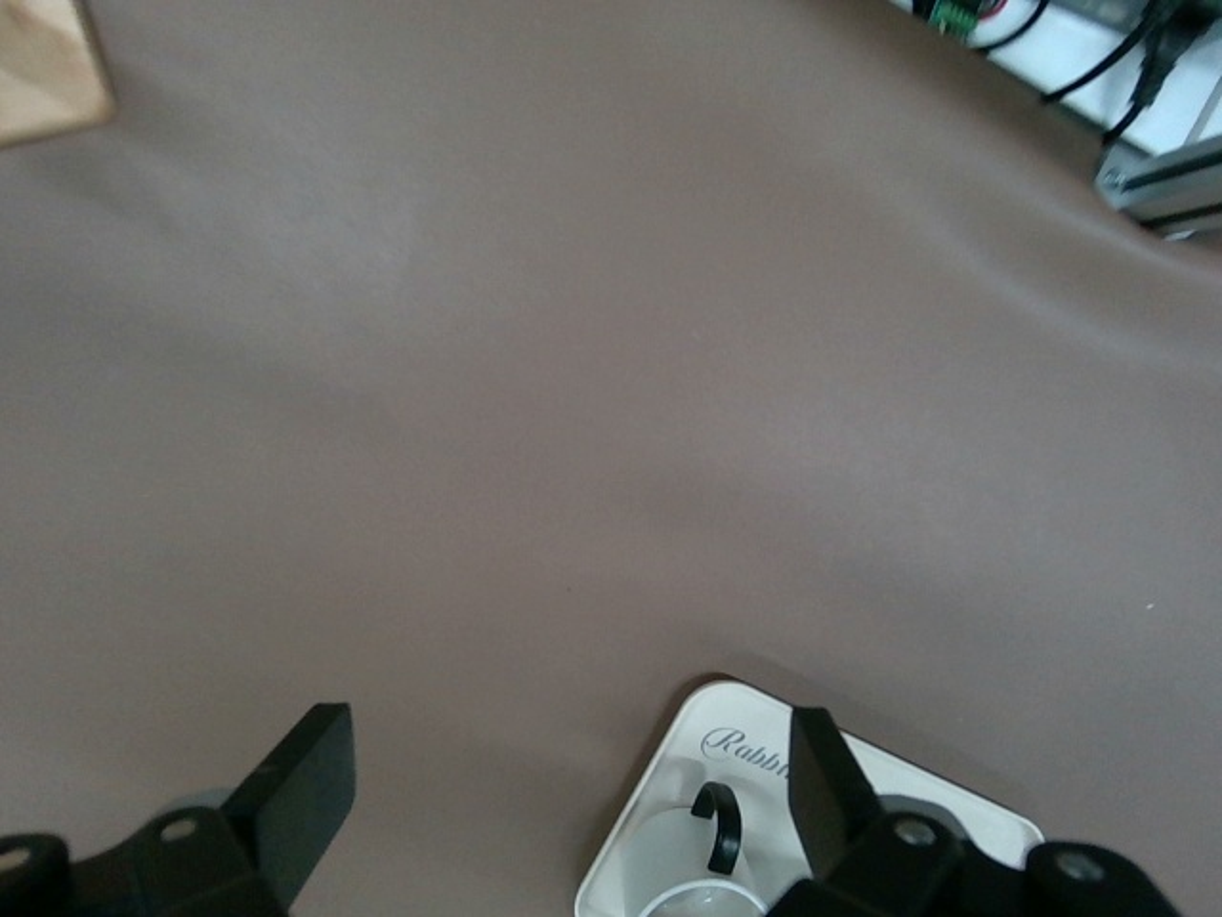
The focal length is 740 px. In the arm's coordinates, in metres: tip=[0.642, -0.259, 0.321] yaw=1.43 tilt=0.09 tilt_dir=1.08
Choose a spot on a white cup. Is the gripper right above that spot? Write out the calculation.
White cup: pixel (684, 864)
Where the gripper would land: (559, 502)
Offset right in the image ≈ 0.072 m
Offset up in the image ≈ -0.220 m
Image right, in the arm's axes = (cos(yaw), sin(yaw)) = (cos(1.43), sin(1.43)) = (0.140, 0.990)
Image up, in the arm's axes = (-sin(yaw), cos(yaw)) = (-0.990, 0.140)
Move = offset right · image right + offset up · image up = 0.072 · (0.140, 0.990) + (-0.220) · (-0.990, 0.140) = (0.228, 0.040) m
Target = tip + move = (0.642, -0.259) + (0.228, 0.040) = (0.870, -0.219) m
Distance to move = √(0.228² + 0.040²) = 0.231 m
Lined up (within 0.02 m)? 0.231 ≥ 0.02, so no
